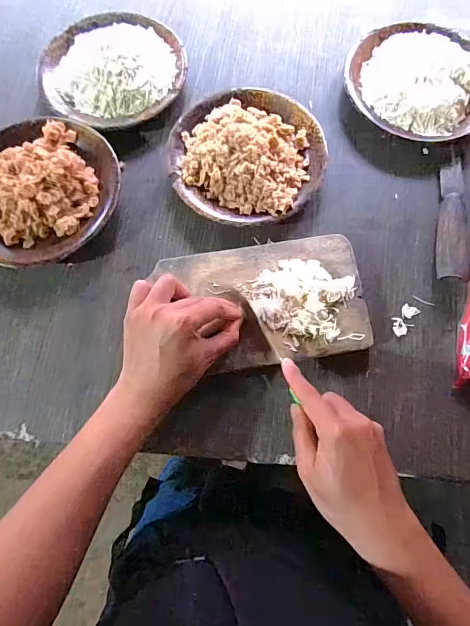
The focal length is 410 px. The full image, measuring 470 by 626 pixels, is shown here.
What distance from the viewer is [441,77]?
47.2 cm

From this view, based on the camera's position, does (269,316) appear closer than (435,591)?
No

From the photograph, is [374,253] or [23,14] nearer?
[374,253]

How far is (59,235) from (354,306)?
338 mm

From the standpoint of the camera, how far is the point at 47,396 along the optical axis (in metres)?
0.441

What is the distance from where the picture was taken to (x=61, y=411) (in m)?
0.436

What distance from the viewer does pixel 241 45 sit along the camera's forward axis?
542 mm

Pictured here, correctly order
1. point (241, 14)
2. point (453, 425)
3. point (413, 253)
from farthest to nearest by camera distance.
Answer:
point (241, 14) → point (413, 253) → point (453, 425)

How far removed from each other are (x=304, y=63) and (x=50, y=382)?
509 mm

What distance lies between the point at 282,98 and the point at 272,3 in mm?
190

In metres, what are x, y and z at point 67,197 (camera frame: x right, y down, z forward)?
(-0.188, -0.131, 0.460)

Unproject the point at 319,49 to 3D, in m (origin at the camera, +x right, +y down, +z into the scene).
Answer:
(0.116, -0.365, 0.535)

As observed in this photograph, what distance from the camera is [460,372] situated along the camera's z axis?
1.386ft

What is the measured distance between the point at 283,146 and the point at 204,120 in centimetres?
10.5

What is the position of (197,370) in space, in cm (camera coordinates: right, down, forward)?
(-3.4, 5.2, 38.1)

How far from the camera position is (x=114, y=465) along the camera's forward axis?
0.353m

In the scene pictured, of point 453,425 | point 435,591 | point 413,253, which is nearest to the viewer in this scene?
point 435,591

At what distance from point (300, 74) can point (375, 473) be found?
0.491 metres

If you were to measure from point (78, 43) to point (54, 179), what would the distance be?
0.711 ft

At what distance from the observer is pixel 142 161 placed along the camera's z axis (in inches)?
19.57

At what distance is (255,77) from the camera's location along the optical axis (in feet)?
1.741

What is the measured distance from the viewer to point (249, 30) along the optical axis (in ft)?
1.794

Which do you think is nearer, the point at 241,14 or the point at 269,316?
the point at 269,316
